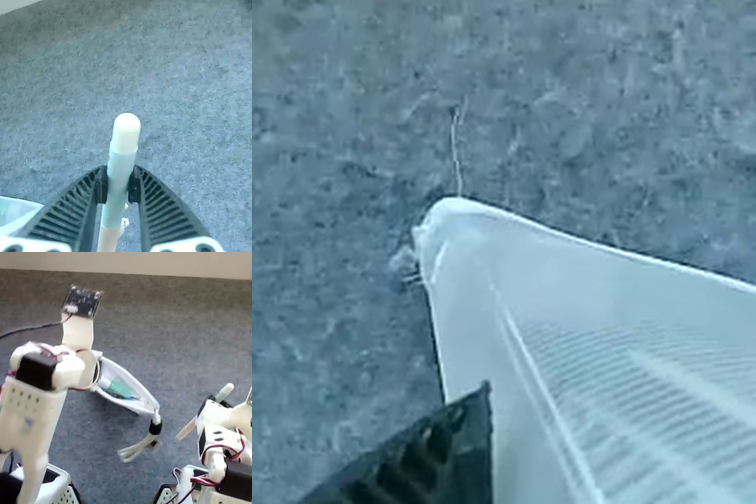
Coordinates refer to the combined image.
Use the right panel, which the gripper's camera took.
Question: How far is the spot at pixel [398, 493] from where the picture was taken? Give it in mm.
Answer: 115

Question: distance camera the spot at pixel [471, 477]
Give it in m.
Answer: 0.127

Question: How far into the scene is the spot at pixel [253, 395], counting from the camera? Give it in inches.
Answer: 11.3

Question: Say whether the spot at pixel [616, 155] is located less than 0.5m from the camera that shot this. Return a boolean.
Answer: true

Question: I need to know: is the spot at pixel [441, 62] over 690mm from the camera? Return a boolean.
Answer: false

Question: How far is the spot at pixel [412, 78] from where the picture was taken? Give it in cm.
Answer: 30.1

